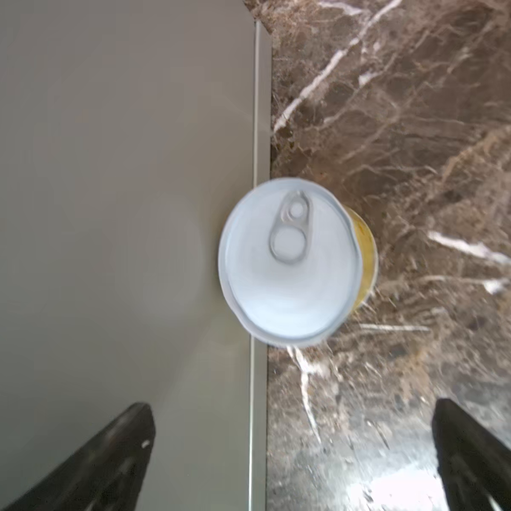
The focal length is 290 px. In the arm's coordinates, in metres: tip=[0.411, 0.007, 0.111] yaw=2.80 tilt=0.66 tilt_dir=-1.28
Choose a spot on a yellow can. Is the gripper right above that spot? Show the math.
Yellow can: at (289, 261)
Spot straight below the gripper: (354, 343)
Offset right in the image ≈ -0.020 m
Offset up in the image ≈ 0.049 m
Image right, in the arm's axes = (cos(yaw), sin(yaw)) = (cos(2.80), sin(2.80)) = (-0.942, 0.335)
Image up, in the arm's axes = (-sin(yaw), cos(yaw)) = (-0.335, -0.942)
Move = offset right × image right + offset up × image up = -0.020 × (-0.942, 0.335) + 0.049 × (-0.335, -0.942) = (0.002, -0.053) m
Target = tip + move = (0.411, 0.007) + (0.002, -0.053) = (0.413, -0.046) m
Distance to move = √(0.002² + (-0.053)²) = 0.053 m
Lined up (within 0.02 m)? 0.053 ≥ 0.02, so no
